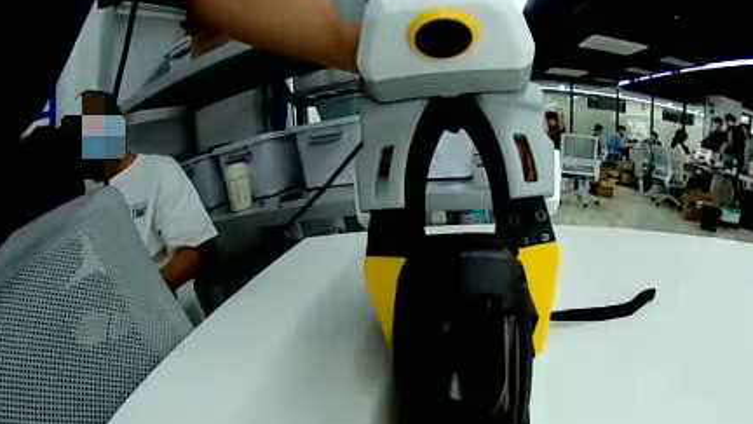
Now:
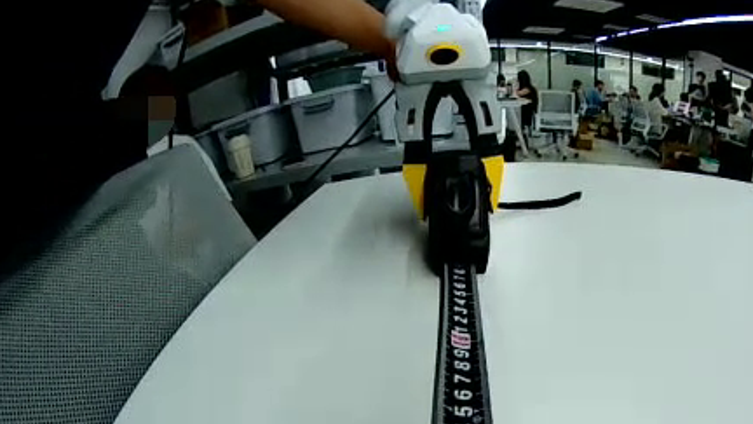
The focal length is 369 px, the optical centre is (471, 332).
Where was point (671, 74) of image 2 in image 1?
[691, 120]
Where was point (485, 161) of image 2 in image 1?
[526, 255]
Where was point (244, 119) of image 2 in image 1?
[246, 145]
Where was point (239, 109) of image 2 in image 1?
[249, 132]
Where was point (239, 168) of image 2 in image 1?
[235, 200]
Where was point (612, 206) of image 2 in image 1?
[695, 312]
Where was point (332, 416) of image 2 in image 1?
out of view
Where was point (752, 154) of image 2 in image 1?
out of view
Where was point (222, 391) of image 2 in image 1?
out of view
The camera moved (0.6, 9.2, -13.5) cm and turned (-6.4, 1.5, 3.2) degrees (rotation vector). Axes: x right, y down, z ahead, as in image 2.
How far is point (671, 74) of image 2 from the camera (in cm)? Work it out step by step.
In image 1: (691, 120)
Lens distortion: too large to triangulate
Depth by eye ≈ 434.3 cm
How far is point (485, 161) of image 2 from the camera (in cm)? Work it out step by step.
In image 1: (526, 255)
Lens distortion: too large to triangulate
Depth by eye ≈ 28.8 cm
